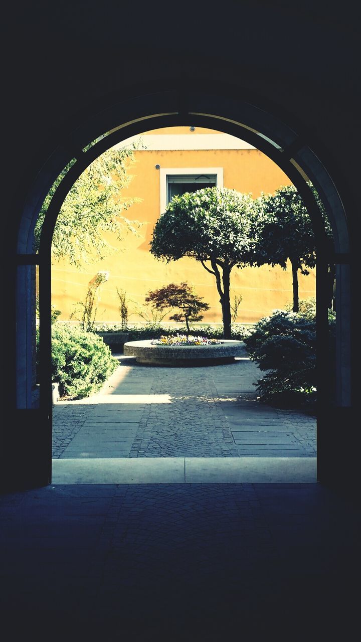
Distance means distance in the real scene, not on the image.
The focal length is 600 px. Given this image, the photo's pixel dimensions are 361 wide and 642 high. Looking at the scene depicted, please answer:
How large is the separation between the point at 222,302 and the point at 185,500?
38.7 ft

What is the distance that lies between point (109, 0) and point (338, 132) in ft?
6.62

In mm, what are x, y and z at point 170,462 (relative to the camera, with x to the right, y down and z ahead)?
(-90, 1300, 5551)

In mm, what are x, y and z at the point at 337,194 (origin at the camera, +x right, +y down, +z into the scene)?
(1276, -1024, 4910)

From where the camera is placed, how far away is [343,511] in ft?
14.2

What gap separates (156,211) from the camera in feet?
59.9

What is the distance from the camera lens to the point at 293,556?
3.54 meters

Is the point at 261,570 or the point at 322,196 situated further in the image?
the point at 322,196

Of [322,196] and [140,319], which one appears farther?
[140,319]

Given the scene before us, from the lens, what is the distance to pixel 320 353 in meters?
4.93

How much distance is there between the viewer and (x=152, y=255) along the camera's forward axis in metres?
18.2

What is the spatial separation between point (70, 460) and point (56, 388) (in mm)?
3570

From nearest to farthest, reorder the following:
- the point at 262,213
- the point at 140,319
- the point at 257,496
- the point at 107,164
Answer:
the point at 257,496, the point at 107,164, the point at 262,213, the point at 140,319

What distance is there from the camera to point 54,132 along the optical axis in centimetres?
470

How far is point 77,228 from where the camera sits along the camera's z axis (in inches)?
446

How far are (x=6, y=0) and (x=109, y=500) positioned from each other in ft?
11.9

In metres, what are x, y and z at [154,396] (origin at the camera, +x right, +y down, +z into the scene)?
(-0.41, 1.20, 9.60)

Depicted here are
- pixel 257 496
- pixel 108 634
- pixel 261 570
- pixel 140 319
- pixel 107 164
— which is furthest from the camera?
pixel 140 319

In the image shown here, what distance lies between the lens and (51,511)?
14.2ft

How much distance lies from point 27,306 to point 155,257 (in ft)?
38.1

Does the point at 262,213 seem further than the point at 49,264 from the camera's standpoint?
Yes

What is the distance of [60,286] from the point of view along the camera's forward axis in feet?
58.5

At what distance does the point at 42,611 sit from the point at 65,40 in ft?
13.5
